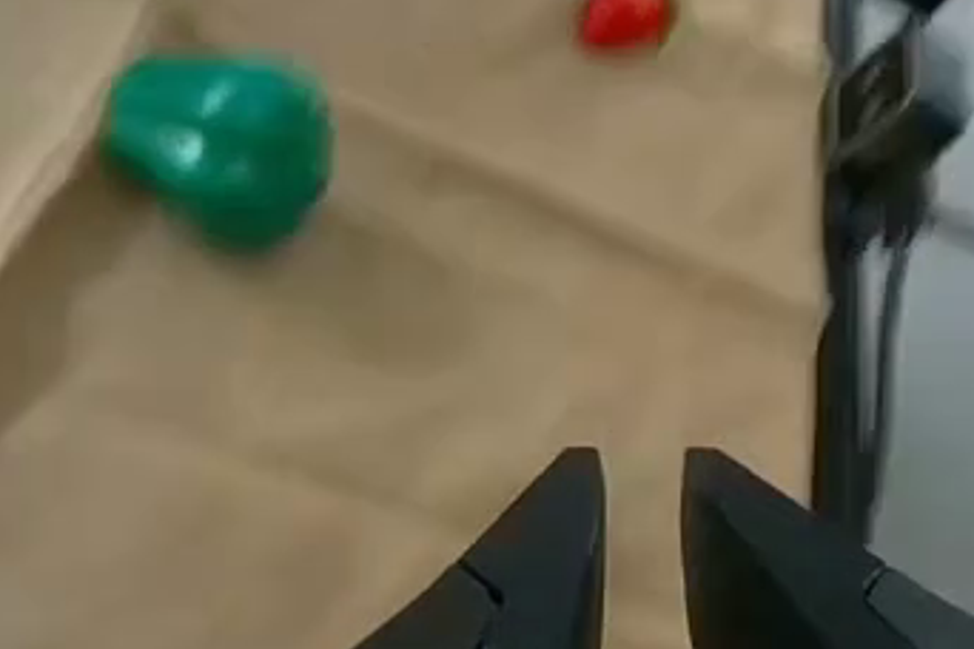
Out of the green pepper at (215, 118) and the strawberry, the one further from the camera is the strawberry.
